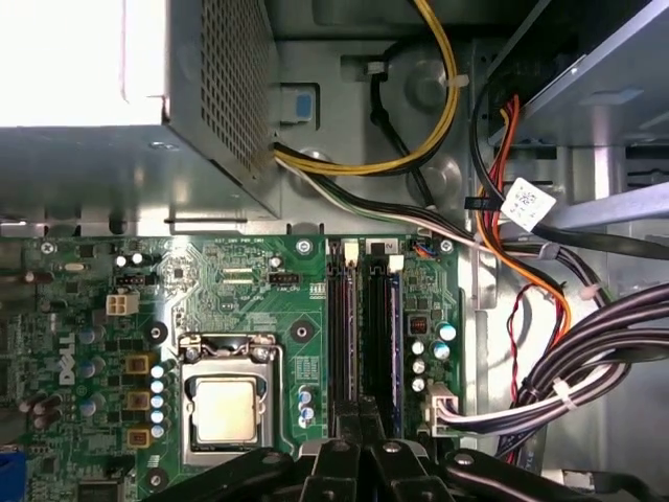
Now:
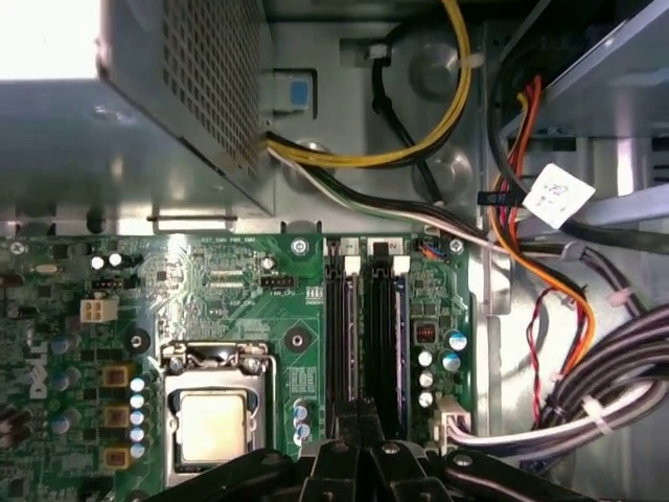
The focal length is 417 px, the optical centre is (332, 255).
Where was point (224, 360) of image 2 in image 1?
[235, 349]
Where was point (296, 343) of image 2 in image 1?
[300, 334]
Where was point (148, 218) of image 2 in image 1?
[166, 220]
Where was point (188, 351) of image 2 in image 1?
[203, 342]
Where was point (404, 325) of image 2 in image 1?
[398, 318]
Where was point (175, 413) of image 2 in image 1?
[191, 398]
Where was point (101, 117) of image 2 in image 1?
[153, 147]
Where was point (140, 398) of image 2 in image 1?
[160, 384]
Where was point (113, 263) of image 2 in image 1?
[135, 261]
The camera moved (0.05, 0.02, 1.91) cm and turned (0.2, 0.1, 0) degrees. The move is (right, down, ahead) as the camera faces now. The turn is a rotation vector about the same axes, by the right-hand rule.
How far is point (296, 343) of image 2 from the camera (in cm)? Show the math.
In image 1: (300, 334)
Lens distortion: small
Corrected for the turn = (300, 334) rotated by (-0.2, -0.1, 0) degrees = (299, 336)
Shift in y = 336 - 343 = -7 px, too small to triangulate
Estimated depth: about 19.1 cm
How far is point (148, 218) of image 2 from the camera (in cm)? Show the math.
In image 1: (166, 220)
Lens distortion: small
Corrected for the turn = (166, 220) rotated by (-0.2, -0.1, 0) degrees = (165, 221)
Shift in x = 165 - 148 = 17 px
Pixels from centre = 165 - 332 = -167 px
Depth = (focal length * move right - pixels from centre * move ahead) / shift = (417 * 0.05 - (-167) * 1.91) / 17 = (20.85 - (-318.97)) / 17 = 339.82 / 17 = 20.0 cm
